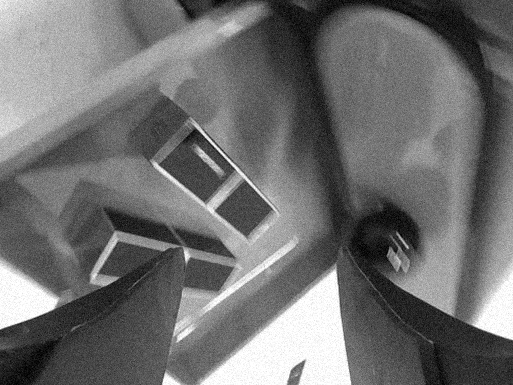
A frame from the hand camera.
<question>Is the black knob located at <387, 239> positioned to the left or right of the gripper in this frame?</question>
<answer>Hmm, right.</answer>
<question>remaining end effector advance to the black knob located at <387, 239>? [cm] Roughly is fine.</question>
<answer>Looks like 1 centimetre.</answer>
